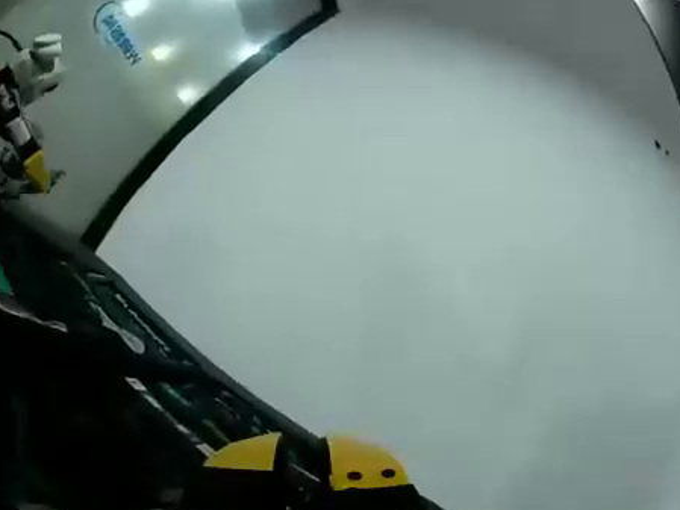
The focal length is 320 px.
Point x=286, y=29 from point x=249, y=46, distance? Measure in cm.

About 24.4 centimeters, straight-line.

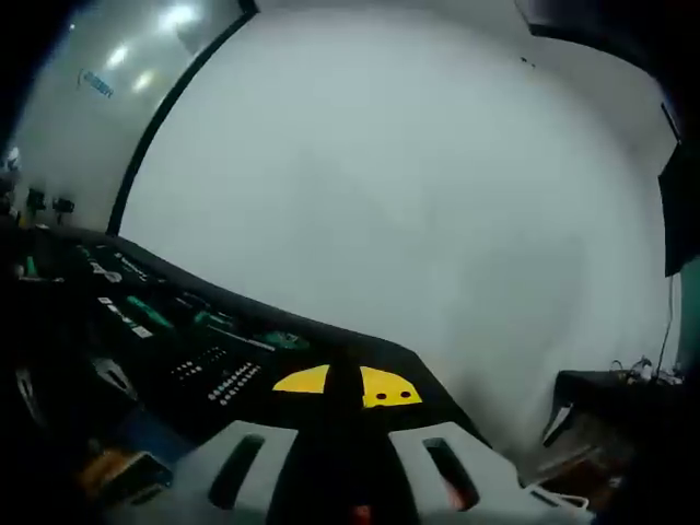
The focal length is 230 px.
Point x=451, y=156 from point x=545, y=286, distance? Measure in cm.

About 53.7 centimeters, straight-line.

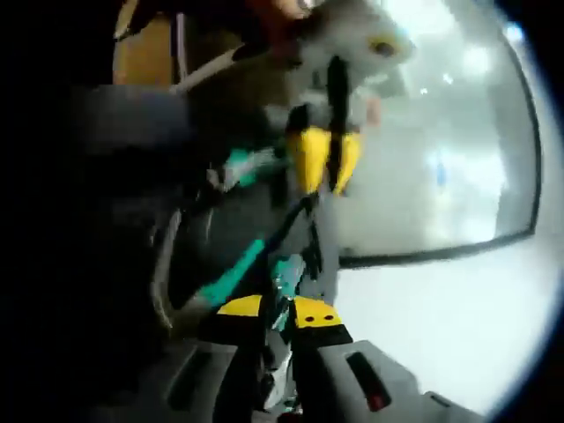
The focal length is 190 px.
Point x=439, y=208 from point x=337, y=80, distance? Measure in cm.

About 85.4 centimeters, straight-line.

